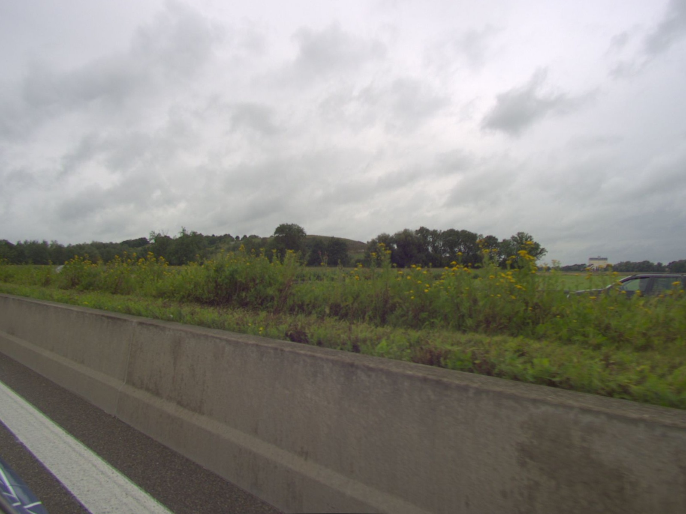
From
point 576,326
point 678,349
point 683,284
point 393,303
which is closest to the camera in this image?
point 678,349

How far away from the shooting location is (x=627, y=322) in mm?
3422

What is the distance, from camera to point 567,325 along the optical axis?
352 centimetres

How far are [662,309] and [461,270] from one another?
177cm

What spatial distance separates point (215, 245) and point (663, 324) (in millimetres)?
5910

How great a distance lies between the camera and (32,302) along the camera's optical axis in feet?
21.3

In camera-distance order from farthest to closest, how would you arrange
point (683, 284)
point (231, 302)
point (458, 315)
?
point (231, 302) → point (458, 315) → point (683, 284)

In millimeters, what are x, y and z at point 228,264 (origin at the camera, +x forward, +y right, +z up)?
(6536, -1752, -119)

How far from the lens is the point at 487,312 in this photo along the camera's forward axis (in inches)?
148

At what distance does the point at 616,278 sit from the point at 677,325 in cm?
68

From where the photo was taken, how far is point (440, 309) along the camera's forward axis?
14.7 ft

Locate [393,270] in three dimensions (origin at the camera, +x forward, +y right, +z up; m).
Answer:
(5.39, 0.63, -0.16)

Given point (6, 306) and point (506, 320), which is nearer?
point (506, 320)

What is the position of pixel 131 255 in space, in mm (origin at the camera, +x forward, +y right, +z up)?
(9110, -4537, 33)

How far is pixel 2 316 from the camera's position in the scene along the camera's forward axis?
7.60 m

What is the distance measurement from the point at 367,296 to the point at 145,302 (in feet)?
12.8

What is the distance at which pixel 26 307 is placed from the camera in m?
6.71

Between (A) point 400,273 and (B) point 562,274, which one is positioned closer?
(B) point 562,274

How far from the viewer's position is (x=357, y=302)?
4.94 meters

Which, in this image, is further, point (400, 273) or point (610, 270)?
point (400, 273)

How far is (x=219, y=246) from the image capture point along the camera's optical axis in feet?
22.2

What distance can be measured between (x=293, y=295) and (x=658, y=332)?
12.6 ft

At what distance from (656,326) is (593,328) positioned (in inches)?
17.9
